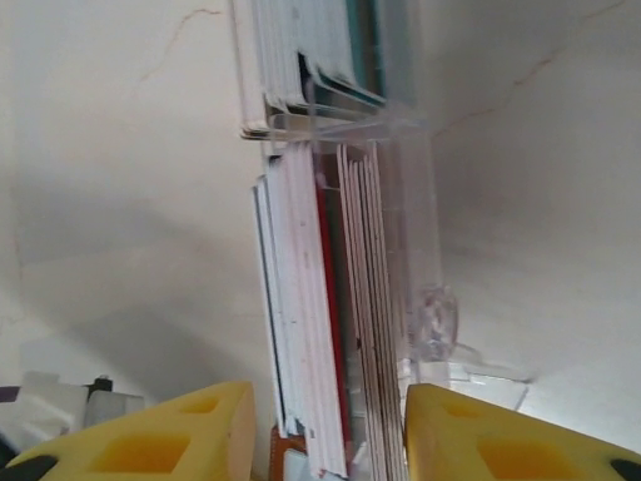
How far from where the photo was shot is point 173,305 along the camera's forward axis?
31.4 centimetres

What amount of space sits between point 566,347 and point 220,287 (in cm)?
18.1

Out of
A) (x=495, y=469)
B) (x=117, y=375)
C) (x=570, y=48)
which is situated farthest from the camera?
(x=117, y=375)

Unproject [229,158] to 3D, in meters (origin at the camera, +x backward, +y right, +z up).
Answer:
(-0.265, -0.049, 0.044)

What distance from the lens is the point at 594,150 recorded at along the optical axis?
16.7 centimetres

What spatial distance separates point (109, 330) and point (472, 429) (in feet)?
1.121

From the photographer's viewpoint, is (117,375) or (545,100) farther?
(117,375)

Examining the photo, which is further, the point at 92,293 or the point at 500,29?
the point at 92,293

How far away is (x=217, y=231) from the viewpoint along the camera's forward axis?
0.279 metres

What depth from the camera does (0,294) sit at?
464mm

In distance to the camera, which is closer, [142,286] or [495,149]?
[495,149]

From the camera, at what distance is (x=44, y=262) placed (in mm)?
403

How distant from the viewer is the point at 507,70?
178 millimetres

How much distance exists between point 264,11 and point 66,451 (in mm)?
95

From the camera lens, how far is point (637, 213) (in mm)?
163

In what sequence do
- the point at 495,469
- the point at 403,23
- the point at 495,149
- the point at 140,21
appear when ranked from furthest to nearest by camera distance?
the point at 140,21, the point at 495,149, the point at 403,23, the point at 495,469

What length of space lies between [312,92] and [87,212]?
29.5 cm

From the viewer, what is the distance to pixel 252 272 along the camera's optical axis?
0.269 meters

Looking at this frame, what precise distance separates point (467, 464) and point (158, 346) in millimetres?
298

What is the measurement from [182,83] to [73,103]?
116mm

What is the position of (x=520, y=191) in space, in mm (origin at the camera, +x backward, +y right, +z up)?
(-183, 75, 19)

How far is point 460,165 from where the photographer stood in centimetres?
19.5

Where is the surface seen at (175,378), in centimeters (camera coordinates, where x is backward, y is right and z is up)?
(-32.5, -9.5, -9.1)
